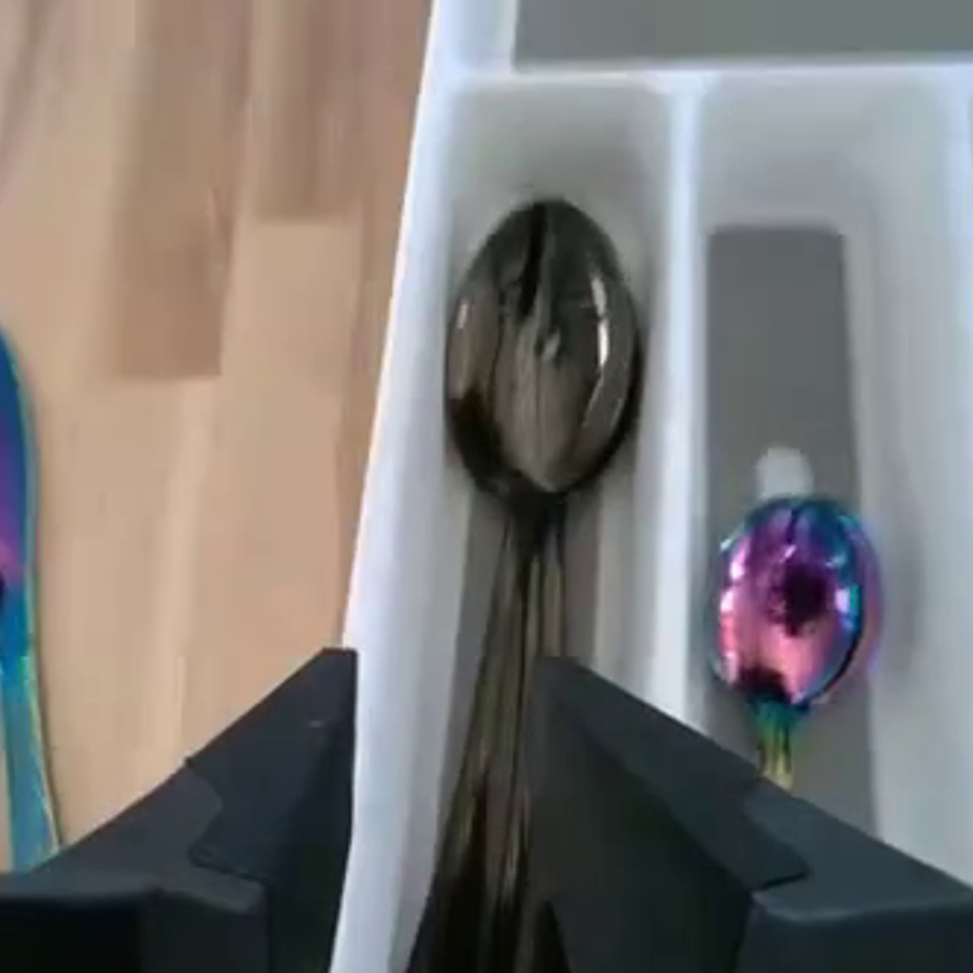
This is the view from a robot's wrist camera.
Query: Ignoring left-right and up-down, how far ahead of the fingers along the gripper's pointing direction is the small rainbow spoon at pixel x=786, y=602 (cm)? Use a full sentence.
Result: To be level with the small rainbow spoon at pixel x=786, y=602, the gripper must still advance 8.6 centimeters.
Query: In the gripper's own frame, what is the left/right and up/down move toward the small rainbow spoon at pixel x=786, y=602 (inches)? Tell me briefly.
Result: You'd move 3.2 inches right and 1.0 inches down.
